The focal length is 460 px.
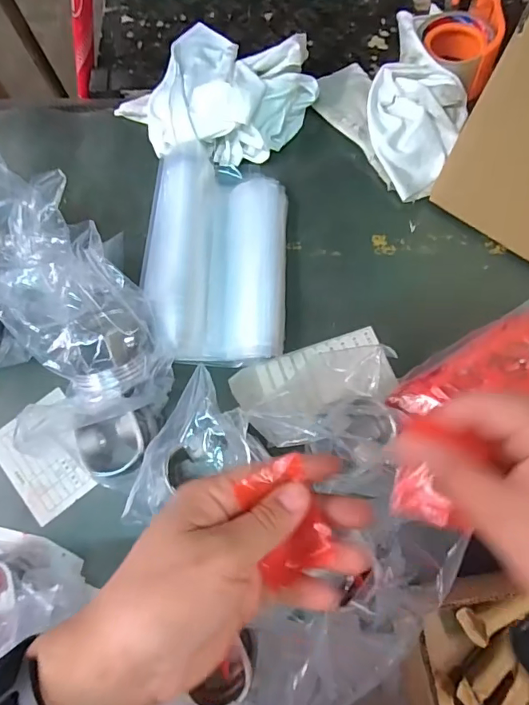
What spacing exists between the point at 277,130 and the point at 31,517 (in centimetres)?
47.2

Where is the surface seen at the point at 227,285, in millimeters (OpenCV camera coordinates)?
(-39, -70, 476)

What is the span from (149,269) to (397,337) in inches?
10.36

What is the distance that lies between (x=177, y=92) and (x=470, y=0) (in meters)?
0.358

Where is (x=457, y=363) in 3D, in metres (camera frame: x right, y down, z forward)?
(0.173, 0.010, 0.410)

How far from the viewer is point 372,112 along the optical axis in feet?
1.665

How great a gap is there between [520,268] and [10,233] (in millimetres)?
487

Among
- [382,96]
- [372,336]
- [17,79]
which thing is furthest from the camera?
[17,79]

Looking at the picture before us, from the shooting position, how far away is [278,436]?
1.110 feet

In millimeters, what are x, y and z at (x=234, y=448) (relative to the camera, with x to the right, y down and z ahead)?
(-28, 89, 422)

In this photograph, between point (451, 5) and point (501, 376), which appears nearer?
point (501, 376)

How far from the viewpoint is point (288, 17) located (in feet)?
1.949

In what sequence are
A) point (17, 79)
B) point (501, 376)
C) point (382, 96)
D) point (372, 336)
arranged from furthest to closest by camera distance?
point (17, 79)
point (382, 96)
point (372, 336)
point (501, 376)

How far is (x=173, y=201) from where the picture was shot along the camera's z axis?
0.489 m

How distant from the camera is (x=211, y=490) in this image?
0.754 feet

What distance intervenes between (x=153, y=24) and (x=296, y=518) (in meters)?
0.641

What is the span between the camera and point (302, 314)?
18.76 inches

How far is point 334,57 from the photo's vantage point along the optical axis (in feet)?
1.908

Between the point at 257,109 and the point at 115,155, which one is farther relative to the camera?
the point at 115,155

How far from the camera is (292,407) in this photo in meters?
0.444

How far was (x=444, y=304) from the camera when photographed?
0.474 m

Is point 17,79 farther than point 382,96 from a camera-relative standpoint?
Yes

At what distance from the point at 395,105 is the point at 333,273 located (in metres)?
0.202
